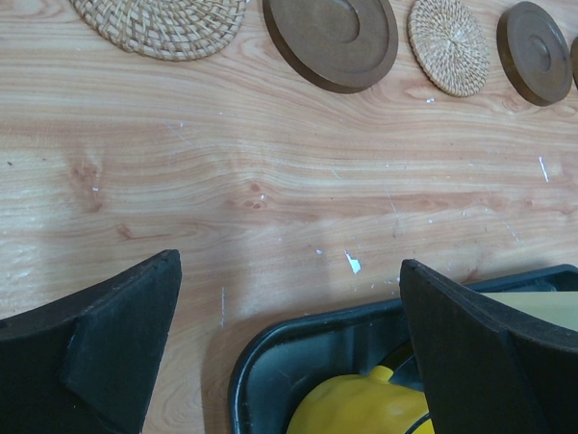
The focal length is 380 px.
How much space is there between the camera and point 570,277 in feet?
1.08

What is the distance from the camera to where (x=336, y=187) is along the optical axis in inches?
10.14

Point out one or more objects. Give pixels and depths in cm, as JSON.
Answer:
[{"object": "yellow cup", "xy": [362, 416], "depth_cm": 17.5}]

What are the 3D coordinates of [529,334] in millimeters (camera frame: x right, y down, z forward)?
(48, 23, 74)

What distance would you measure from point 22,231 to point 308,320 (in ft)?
0.49

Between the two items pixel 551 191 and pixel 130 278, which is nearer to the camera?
pixel 130 278

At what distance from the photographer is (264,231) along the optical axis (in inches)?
9.04

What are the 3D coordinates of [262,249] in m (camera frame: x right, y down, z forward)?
(-0.016, 0.020, 0.227)

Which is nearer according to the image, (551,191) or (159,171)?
(159,171)

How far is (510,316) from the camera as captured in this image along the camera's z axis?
0.09 metres

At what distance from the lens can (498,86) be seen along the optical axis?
358 mm

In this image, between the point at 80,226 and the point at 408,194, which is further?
the point at 408,194

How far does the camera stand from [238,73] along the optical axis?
0.779 feet

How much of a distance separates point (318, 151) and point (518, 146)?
22.7cm

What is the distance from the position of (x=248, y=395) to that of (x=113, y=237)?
4.44 inches

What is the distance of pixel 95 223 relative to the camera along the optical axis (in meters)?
0.19

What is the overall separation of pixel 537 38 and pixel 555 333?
426 millimetres

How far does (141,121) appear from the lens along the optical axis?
0.21m
